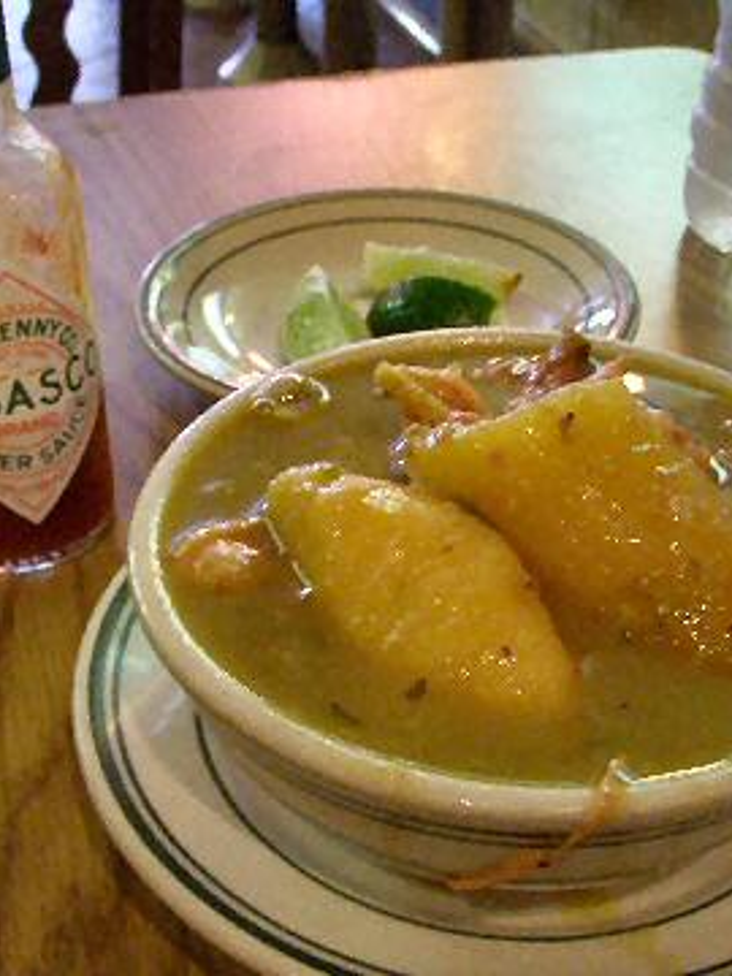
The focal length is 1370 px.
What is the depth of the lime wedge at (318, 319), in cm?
40.1
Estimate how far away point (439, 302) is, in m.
0.392
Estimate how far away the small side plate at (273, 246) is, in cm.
43.6
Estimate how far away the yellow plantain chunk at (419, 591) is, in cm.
22.0
